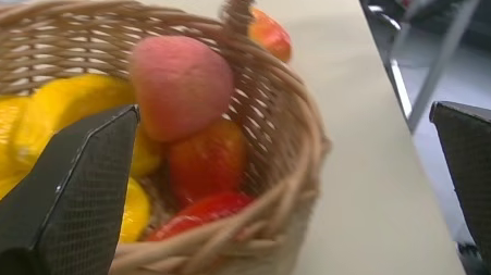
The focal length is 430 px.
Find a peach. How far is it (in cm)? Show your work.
Position in the image: (183, 82)
Opposite edges: (170, 36), (197, 132)
Size in pixels = sqrt((197 - 170)^2 + (132 - 36)^2) = 100 px
Physical size ≈ 5.9 cm
Depth = focal length * physical size / size in pixels = 430 * 5.9 / 100 = 25.4 cm
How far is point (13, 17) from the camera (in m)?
0.25
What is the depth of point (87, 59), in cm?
29.0
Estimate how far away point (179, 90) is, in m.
0.24
